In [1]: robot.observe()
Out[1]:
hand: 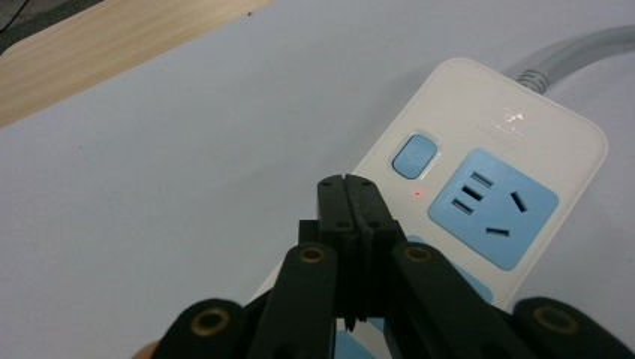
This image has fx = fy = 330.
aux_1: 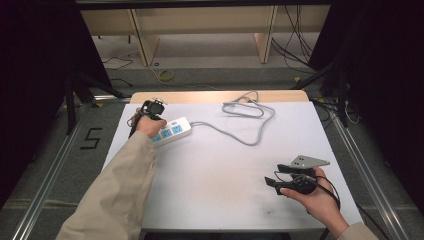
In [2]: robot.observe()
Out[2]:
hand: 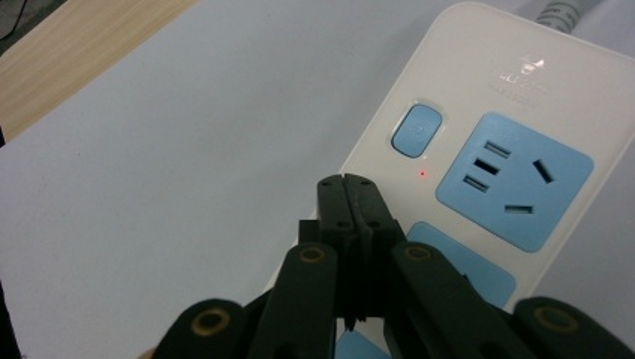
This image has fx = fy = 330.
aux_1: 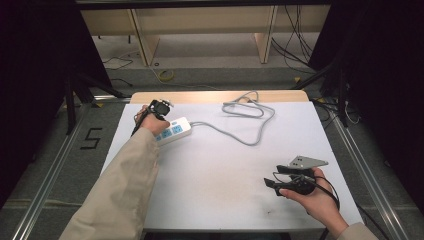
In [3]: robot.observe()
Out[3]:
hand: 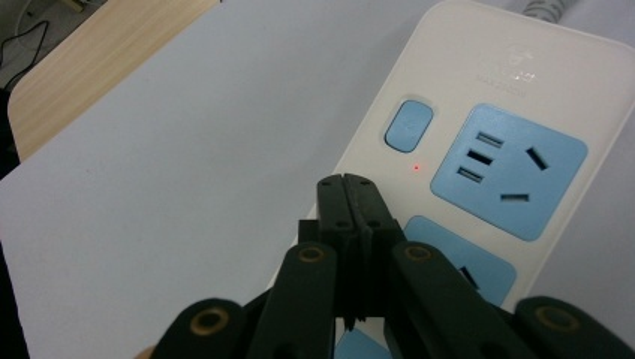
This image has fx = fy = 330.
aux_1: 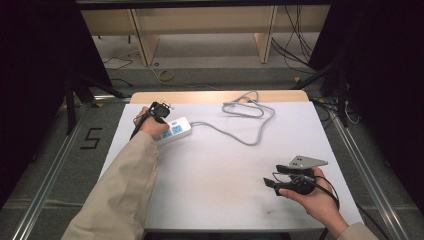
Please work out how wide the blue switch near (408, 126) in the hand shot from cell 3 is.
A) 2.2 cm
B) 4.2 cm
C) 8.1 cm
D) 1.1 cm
D)
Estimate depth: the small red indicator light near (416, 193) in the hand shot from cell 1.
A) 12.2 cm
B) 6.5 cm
A)
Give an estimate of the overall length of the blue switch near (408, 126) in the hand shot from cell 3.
1.9 cm
